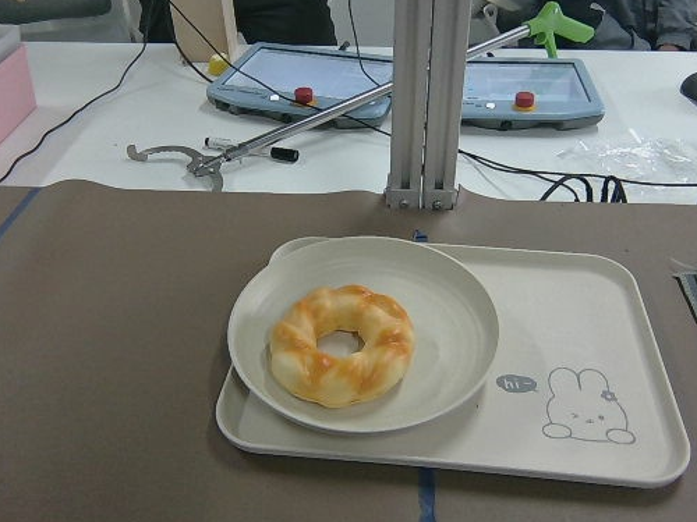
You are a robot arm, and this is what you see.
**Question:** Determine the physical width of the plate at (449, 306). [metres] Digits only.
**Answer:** 0.195

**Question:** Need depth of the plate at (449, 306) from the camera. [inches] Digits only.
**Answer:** 20.3

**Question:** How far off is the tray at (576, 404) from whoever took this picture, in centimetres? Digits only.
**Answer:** 45.0

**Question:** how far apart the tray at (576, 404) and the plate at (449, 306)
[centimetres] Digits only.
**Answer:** 12.0

